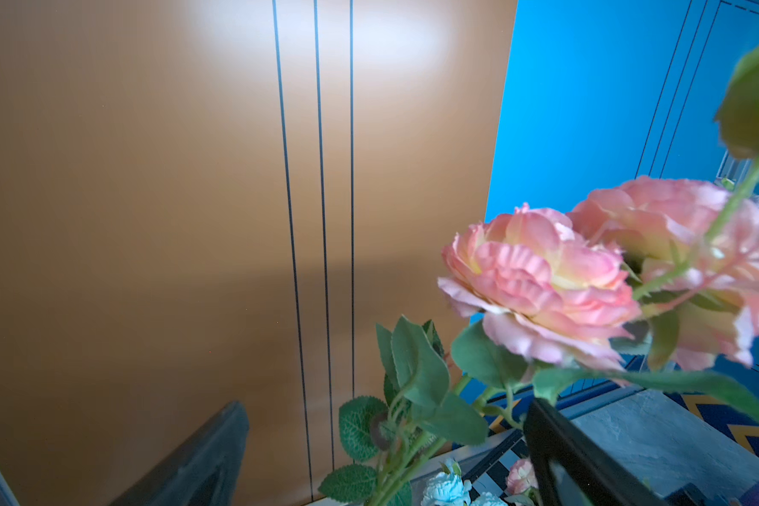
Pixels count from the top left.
Sighting down the gripper, is the stem @ 407,451 within 4 cm of that line?
no

By how much should the gripper move forward to bring its tips level with the stem @ 407,451? Answer in centimeters. Digits only.
2.5

